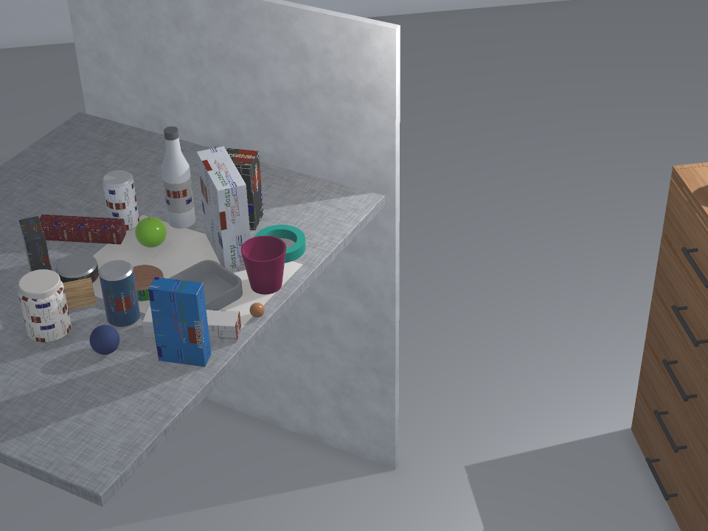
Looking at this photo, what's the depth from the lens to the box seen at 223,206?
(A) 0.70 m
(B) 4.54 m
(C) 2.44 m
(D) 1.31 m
C
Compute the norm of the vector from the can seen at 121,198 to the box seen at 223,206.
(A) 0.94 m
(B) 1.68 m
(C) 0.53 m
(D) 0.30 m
D
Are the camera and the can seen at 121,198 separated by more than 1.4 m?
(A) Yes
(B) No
A
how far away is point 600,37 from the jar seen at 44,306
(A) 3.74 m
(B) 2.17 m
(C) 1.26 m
A
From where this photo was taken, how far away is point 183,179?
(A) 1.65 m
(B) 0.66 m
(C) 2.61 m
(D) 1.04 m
C
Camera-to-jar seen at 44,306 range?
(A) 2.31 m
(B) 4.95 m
A
